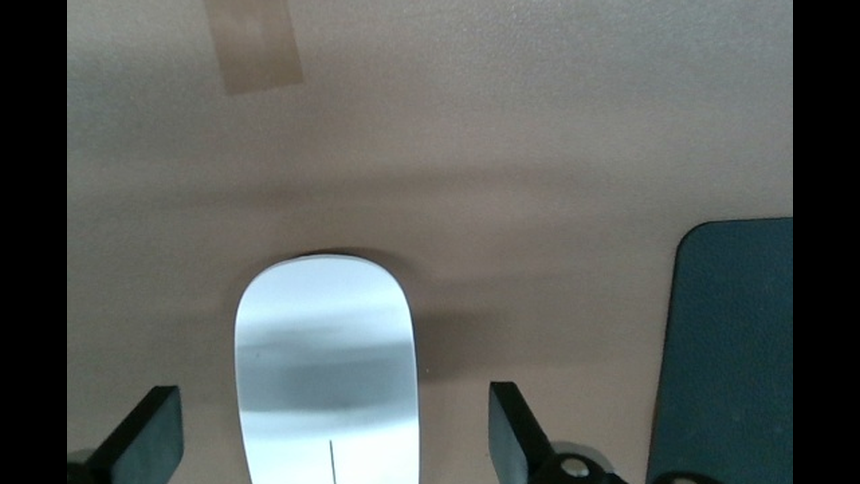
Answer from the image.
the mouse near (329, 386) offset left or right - 0.3 centimetres to the left
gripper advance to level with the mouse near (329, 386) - 0.6 centimetres
